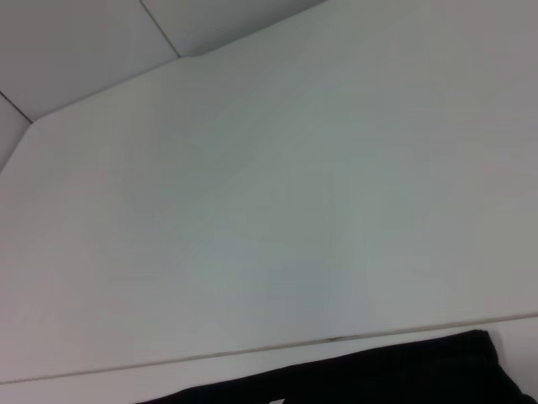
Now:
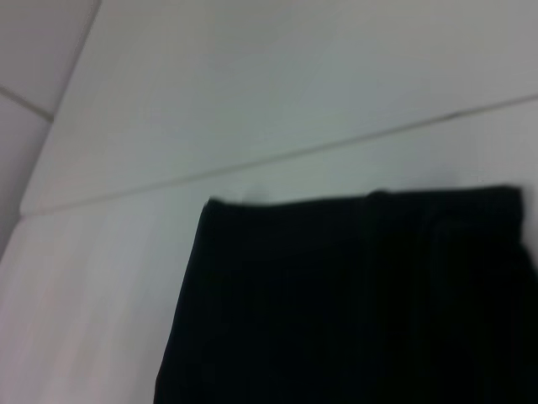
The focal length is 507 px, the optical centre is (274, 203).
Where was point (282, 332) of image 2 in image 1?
out of view
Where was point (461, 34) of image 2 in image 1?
[346, 262]
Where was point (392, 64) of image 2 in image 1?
[286, 279]
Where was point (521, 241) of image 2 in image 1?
out of view
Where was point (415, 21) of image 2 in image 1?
[307, 242]
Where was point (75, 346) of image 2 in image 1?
out of view
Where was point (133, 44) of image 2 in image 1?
[34, 214]
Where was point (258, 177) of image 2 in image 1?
[150, 383]
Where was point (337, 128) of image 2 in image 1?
[234, 338]
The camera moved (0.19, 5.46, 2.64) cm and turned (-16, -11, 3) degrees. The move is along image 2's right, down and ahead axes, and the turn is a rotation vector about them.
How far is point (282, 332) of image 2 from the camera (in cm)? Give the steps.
In image 1: out of view, so can't triangulate
Depth ≈ 38.4 cm
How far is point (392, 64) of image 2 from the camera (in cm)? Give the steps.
In image 1: (286, 279)
Lens distortion: small
With the camera's turn undone = (286, 279) rotated by (16, 11, -3) degrees = (386, 133)
Disparity in y = 133 - 64 = 69 px
Pixels from centre = 133 - 203 = -70 px
Depth = (focal length * move down - pixels from centre * move ahead) / disparity = (507 * 5.46 - (-70) * 2.64) / 69 = (2768.22 - (-184.8)) / 69 = 2953.02 / 69 = 42.8 cm
